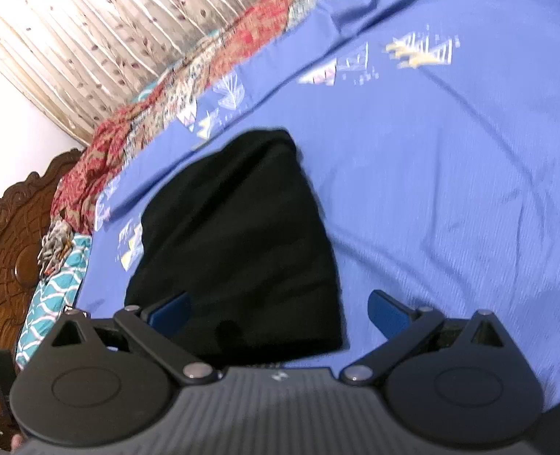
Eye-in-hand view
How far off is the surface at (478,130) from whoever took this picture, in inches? about 6 in
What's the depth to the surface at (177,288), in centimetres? about 21 cm
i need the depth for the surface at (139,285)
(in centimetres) about 23 cm
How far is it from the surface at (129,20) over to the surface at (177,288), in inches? about 58 in
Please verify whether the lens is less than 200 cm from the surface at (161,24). yep
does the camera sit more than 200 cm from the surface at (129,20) nope
